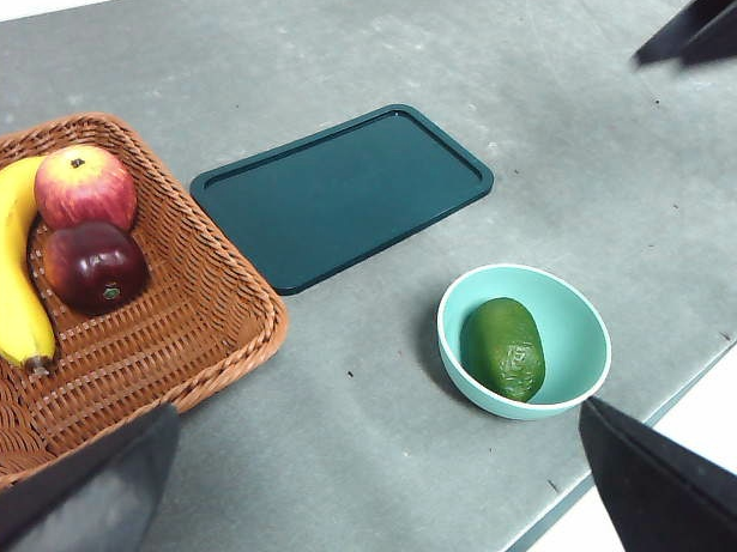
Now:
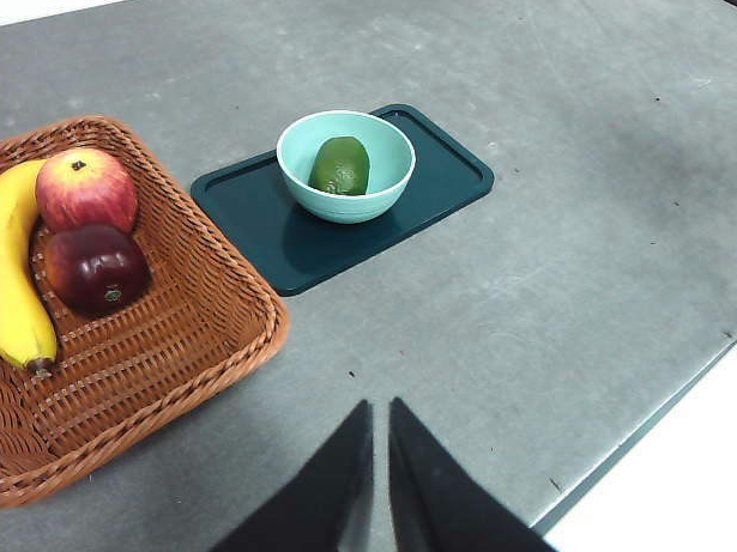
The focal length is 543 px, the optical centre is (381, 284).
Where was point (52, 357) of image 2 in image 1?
[50, 355]
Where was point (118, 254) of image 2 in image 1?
[116, 252]
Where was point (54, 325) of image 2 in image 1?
[52, 323]
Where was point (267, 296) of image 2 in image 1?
[266, 295]
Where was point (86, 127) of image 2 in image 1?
[86, 124]
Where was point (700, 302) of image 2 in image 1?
[699, 304]
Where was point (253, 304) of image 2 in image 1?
[252, 303]
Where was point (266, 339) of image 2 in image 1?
[265, 338]
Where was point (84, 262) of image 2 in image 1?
[83, 260]
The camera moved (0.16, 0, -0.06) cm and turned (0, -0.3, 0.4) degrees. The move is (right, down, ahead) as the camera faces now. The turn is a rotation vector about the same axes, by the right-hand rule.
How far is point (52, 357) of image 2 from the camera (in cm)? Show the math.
Match in image 1: (50, 355)
Lens distortion: small
Corrected for the turn = (50, 355) rotated by (0, 0.3, -0.4) degrees = (54, 357)
Shift in x = 54 - 52 = 2 px, too small to triangulate
Estimated depth ~ 35.3 cm
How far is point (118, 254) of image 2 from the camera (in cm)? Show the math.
Match in image 1: (116, 252)
Lens distortion: small
Corrected for the turn = (116, 252) rotated by (0, 0.3, -0.4) degrees = (119, 254)
Shift in x = 119 - 118 = 1 px, too small to triangulate
Estimated depth ~ 37.6 cm
